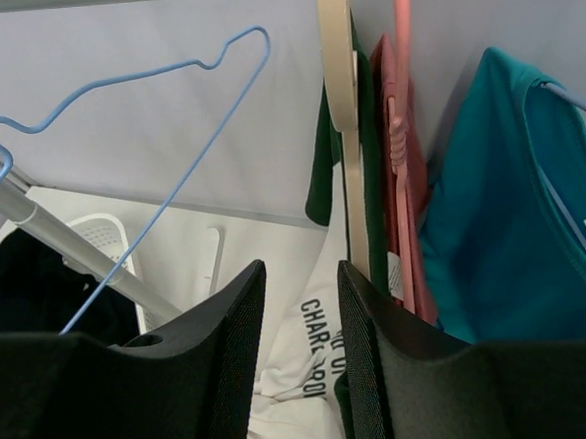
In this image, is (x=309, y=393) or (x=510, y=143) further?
(x=309, y=393)

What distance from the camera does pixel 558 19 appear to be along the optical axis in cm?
30.1

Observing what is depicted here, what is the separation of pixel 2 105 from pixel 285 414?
65.1 centimetres

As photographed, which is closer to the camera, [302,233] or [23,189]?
[302,233]

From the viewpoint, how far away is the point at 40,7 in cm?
12.8

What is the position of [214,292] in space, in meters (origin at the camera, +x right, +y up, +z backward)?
(-0.132, -0.123, -0.655)

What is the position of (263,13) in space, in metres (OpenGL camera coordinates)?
(-0.028, 0.197, -0.364)

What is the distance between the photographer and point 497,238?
0.36 m

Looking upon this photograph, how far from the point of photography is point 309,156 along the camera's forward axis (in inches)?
21.19

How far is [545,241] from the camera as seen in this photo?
11.03 inches

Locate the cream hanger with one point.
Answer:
(336, 95)

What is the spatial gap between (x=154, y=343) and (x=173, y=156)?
0.60 meters

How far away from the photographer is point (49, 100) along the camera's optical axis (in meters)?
0.58

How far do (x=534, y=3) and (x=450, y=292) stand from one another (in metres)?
0.37

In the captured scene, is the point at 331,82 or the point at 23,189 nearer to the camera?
the point at 331,82

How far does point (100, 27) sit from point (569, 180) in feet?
1.57

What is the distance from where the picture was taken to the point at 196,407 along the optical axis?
62 mm

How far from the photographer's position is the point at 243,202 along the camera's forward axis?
704 millimetres
